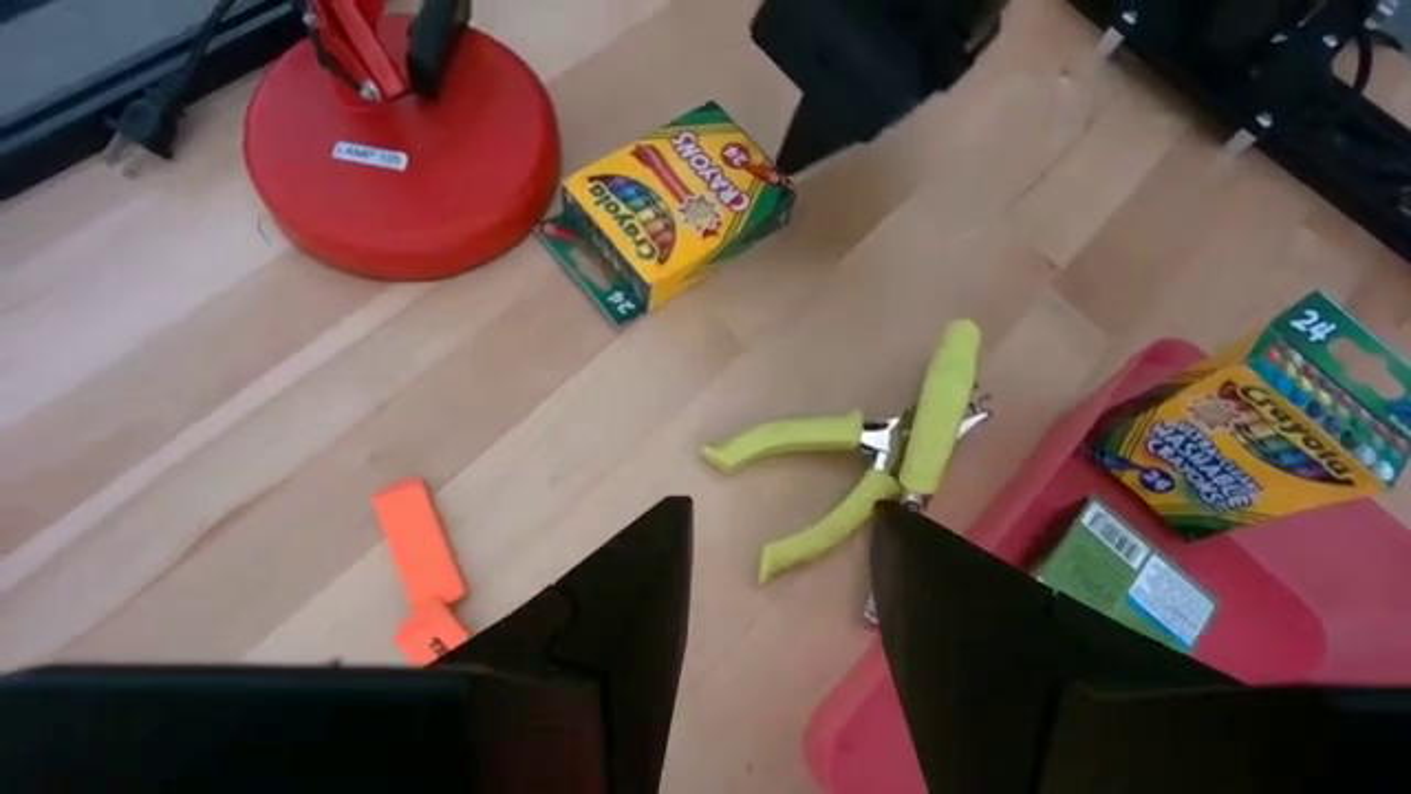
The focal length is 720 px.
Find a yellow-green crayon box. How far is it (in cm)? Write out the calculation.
Pixel: (1262, 440)
Edge pixels: (1218, 355), (1306, 508)
Size in the image = √((1306 − 1218)² + (508 − 355)²) = 177 px
Actual size ≈ 7.6 cm
Distance from the camera = focal length × actual size ÷ size in the image = 720 × 7.6 ÷ 177 = 30.9 cm
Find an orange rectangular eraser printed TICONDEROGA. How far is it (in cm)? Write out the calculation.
Pixel: (404, 508)
Edge pixels: (394, 484), (441, 601)
Size in the image = √((441 − 394)² + (601 − 484)²) = 126 px
Actual size ≈ 5.3 cm
Distance from the camera = focal length × actual size ÷ size in the image = 720 × 5.3 ÷ 126 = 30.3 cm
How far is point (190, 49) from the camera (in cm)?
34.3
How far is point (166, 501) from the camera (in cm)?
29.5
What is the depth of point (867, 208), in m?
0.41
